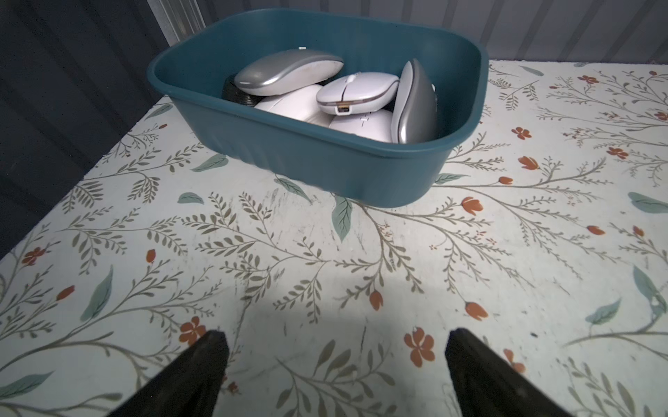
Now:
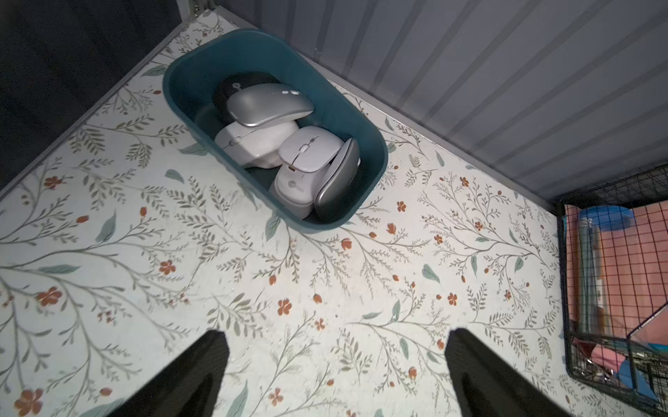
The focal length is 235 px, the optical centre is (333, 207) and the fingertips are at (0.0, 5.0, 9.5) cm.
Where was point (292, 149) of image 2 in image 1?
[335, 89]
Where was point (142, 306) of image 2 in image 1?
out of view
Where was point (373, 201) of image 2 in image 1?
[476, 140]
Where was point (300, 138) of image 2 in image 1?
[340, 81]
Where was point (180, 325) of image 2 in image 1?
out of view
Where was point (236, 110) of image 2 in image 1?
[244, 79]
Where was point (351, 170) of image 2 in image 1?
[430, 95]
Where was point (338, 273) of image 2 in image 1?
[487, 253]
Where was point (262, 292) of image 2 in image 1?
[366, 328]
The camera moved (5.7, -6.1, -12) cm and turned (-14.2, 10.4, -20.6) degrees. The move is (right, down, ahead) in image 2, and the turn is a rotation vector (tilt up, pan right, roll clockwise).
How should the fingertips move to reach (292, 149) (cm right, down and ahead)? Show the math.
In image 1: (335, 89)
Lens distortion: small
With the camera's turn undone = (335, 89) rotated by (14.2, -10.4, 20.6) degrees = (350, 7)
Disparity in y = 7 − 149 = -142 px
Pixels from centre = 7 − 207 = -200 px
Depth = (focal length × move down − pixels from centre × move ahead) ÷ disparity = (235 × (-6.1) − (-200) × (-12)) ÷ (-142) = (-1433.5 − 2400) ÷ (-142) = -3833.5 ÷ (-142) = 27.0 cm
Right of the camera ≈ -4.7 cm
Down from the camera ≈ -6.3 cm
Offset = (right, down, depth) − fingertips = (-4.7, -6.3, 27.0) − (0.0, 5.0, 9.5) = (-4.7, -11.3, 17.5) cm
Between the fingers? no
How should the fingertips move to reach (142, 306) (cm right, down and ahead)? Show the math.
In image 1: out of view, so can't triangulate
Depth ≈ 22.8 cm
Right of the camera ≈ -18.7 cm
Down from the camera ≈ 9.0 cm
Offset = (right, down, depth) − fingertips = (-18.7, 9.0, 22.8) − (0.0, 5.0, 9.5) = (-18.7, 4.0, 13.3) cm
Between the fingers? no
